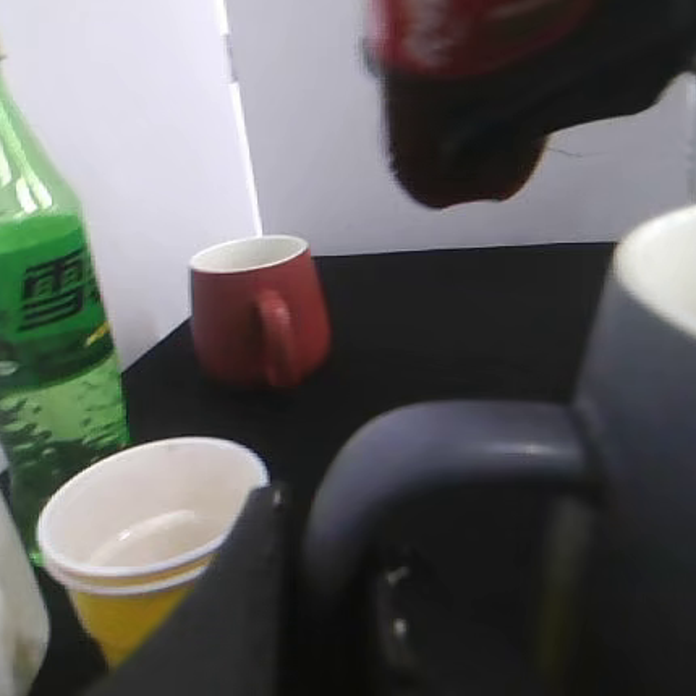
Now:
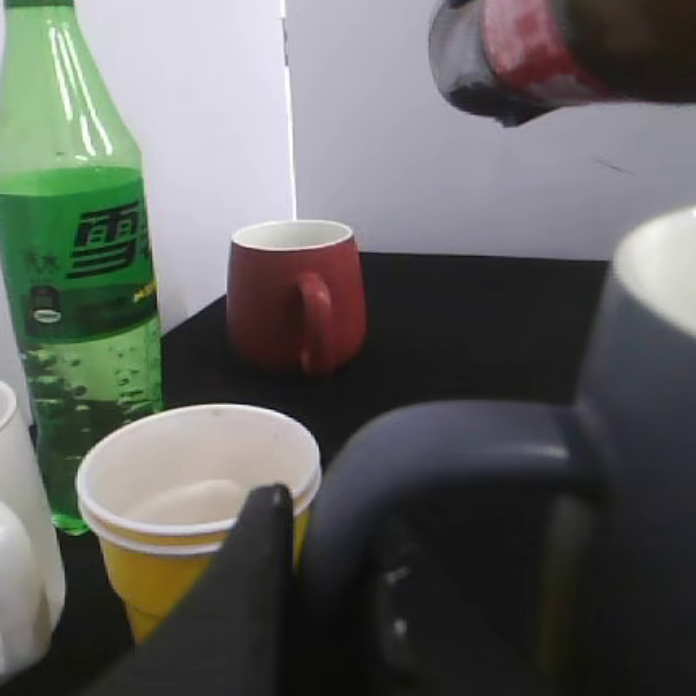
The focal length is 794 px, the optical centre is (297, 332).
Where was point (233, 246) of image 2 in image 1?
[192, 272]
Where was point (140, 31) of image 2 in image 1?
[80, 69]
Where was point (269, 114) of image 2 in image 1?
[221, 131]
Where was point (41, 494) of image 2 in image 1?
[14, 540]
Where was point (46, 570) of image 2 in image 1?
[20, 616]
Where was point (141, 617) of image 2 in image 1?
[114, 652]
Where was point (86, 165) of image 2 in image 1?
[27, 221]
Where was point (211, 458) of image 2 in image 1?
[170, 492]
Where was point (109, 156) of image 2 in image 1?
[49, 209]
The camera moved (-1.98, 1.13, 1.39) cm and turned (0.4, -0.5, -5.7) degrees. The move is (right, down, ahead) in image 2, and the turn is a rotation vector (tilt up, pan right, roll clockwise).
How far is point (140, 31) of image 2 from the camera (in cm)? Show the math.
Same point in image 1: (80, 69)
Lens distortion: small
Without the rotation = (80, 69) rotated by (-0.4, 0.5, 5.7) degrees = (115, 56)
Shift in x = 115 - 140 = -25 px
Pixels from centre = 115 - 297 = -182 px
Depth = (focal length * move right - pixels from centre * move ahead) / shift = (794 * (-1.98) - (-182) * 1.39) / (-25) = (-1572.12 - (-252.98)) / (-25) = -1319.14 / (-25) = 52.8 cm
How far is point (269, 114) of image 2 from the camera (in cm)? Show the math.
Same point in image 1: (221, 131)
Lens distortion: small
Without the rotation = (221, 131) rotated by (-0.4, 0.5, 5.7) degrees = (248, 131)
Shift in x = 248 - 269 = -21 px
Pixels from centre = 248 - 297 = -49 px
Depth = (focal length * move right - pixels from centre * move ahead) / shift = (794 * (-1.98) - (-49) * 1.39) / (-21) = (-1572.12 - (-68.11)) / (-21) = -1504.01 / (-21) = 71.6 cm
